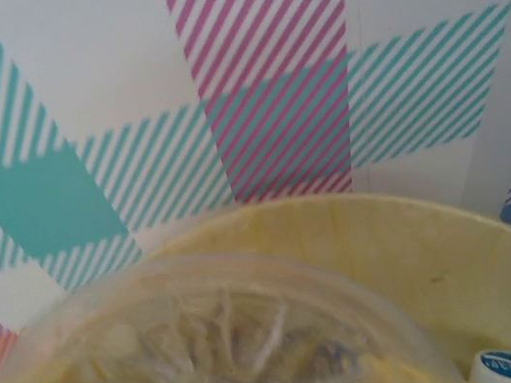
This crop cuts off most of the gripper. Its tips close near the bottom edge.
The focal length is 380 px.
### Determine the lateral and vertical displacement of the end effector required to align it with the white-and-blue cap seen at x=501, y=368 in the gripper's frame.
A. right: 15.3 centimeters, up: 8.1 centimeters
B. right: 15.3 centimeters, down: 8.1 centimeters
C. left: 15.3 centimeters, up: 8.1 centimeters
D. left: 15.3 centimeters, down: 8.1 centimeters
B

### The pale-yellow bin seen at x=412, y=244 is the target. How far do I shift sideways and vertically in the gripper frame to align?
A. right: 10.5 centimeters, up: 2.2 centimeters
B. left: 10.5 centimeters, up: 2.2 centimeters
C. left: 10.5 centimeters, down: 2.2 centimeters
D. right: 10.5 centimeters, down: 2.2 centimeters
D

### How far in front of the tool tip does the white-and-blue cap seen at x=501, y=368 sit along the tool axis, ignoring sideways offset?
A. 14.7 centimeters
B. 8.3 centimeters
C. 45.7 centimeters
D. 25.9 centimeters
B

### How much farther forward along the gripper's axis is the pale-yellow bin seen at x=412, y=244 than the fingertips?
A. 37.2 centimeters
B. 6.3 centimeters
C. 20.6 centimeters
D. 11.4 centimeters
D

